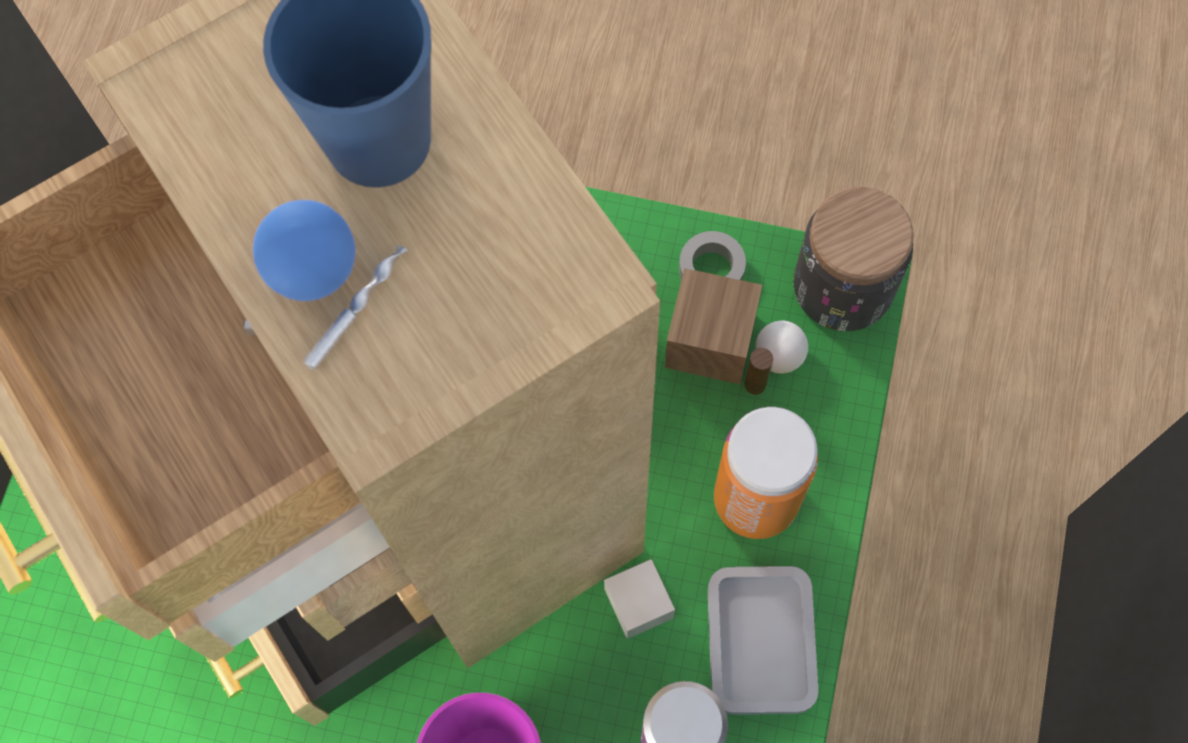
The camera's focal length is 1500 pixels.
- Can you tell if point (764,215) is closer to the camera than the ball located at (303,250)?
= No
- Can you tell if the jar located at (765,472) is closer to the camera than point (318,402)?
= No
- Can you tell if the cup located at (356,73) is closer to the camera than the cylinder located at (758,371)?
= Yes
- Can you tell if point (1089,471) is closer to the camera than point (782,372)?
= No
